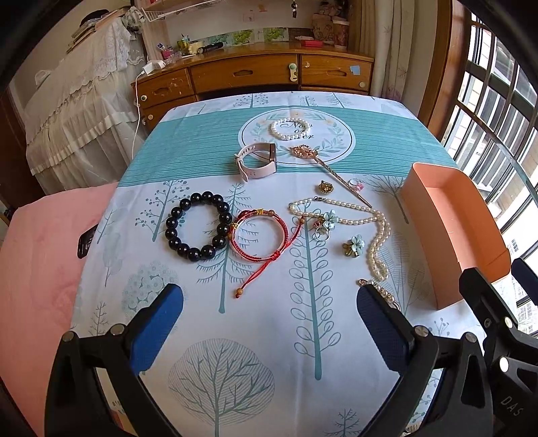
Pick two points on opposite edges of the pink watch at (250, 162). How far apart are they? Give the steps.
True span: about 5.3 cm
Edges: (237, 166), (276, 155)
Span in the image = sqrt((276 - 237)^2 + (166 - 155)^2) = 41 px
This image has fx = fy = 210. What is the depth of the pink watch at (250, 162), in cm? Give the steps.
Distance = focal length * true span / span in the image = 210 * 5.3 / 41 = 27.1 cm
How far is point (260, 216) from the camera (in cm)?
23.3
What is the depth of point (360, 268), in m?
0.19
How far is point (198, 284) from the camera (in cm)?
19.7
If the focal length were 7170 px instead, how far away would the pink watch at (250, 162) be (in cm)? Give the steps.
Distance = focal length * true span / span in the image = 7170 * 5.3 / 41 = 926.9 cm
